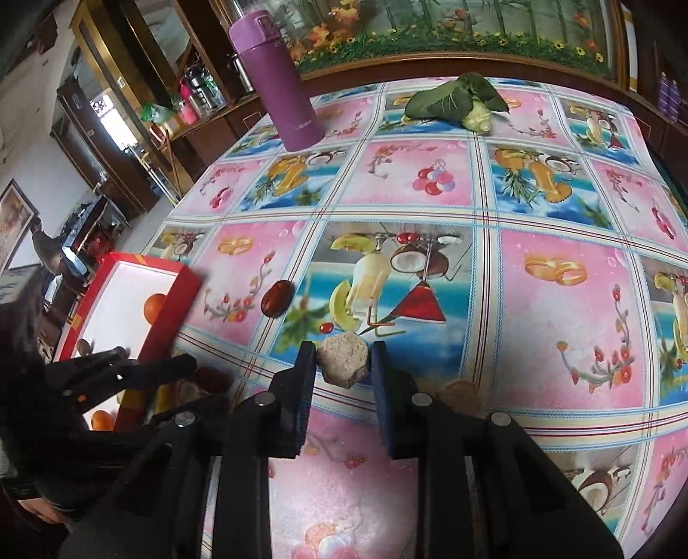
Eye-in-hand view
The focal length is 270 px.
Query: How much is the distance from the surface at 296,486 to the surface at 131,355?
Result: Looks like 8.9 inches.
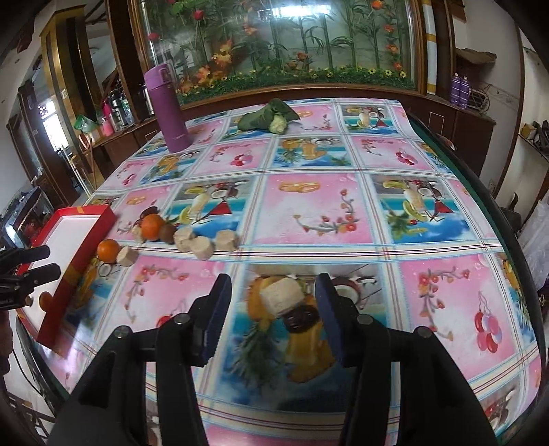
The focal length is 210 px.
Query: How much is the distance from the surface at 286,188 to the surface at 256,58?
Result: Looks like 49.1 inches.
